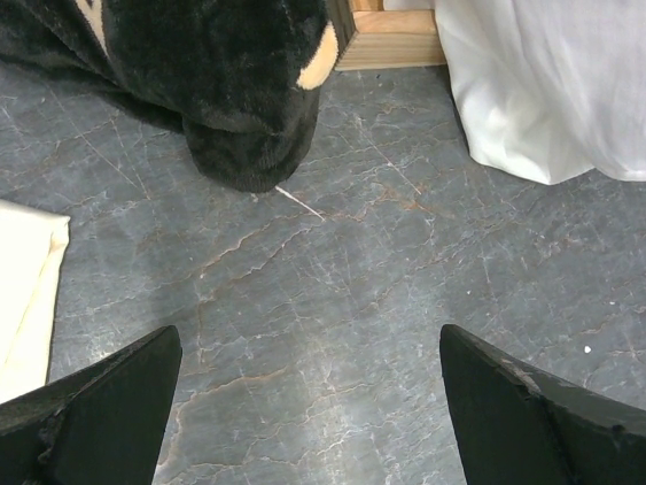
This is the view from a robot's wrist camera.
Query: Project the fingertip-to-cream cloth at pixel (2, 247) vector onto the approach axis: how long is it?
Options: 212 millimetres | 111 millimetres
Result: 111 millimetres
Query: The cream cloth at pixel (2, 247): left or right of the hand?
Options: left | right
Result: left
